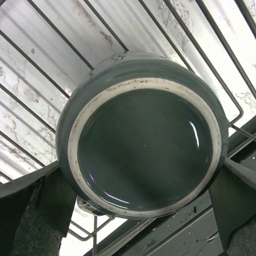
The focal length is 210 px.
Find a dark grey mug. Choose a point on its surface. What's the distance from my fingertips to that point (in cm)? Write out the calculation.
Where the fingertips would meet: at (143, 155), depth ~ 14.9 cm
Dark grey mug: at (142, 144), depth ~ 9.7 cm
Forward = object depth - fingertip depth = 9.7 - 14.9 = -5.2 cm
Right of the fingertips ~ 0.0 cm
Down from the fingertips ~ -1.1 cm
Total distance = sqrt(forward**2 + right**2 + down**2) = sqrt((-5.2)**2 + 0.0**2 + (-1.1)**2) = 5.3 cm
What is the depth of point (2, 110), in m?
0.185
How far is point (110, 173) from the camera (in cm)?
10.0
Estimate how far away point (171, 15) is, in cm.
17.9
